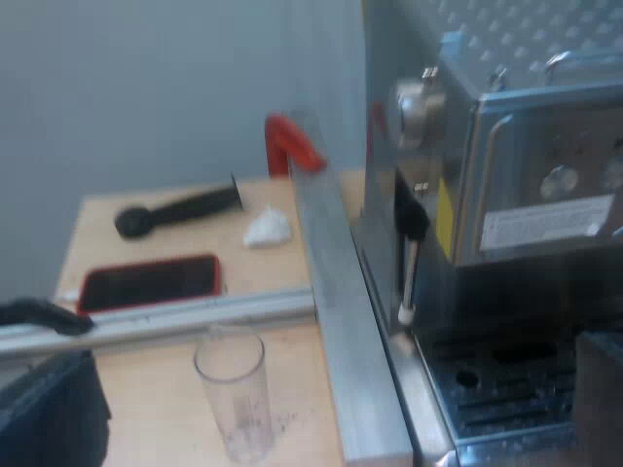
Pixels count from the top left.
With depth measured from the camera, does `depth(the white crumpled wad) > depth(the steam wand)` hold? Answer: Yes.
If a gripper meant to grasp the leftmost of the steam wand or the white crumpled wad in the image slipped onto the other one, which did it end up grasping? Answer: The steam wand.
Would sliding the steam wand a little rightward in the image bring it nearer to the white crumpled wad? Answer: No.
